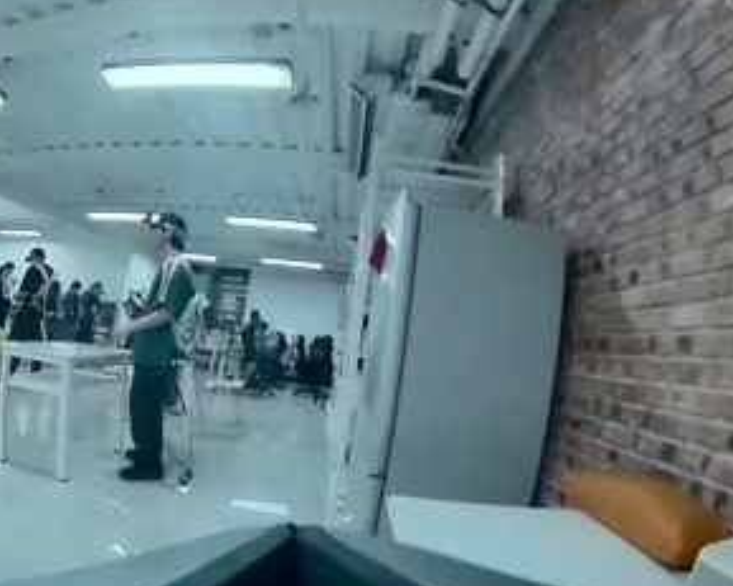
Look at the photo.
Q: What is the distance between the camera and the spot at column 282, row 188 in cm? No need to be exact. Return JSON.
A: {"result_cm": 396}
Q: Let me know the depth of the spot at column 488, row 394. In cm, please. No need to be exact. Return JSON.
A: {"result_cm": 109}
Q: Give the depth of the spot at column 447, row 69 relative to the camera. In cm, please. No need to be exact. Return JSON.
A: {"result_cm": 206}
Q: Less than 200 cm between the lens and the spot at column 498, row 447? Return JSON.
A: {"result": true}
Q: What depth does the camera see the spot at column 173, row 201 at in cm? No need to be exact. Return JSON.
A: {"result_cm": 393}
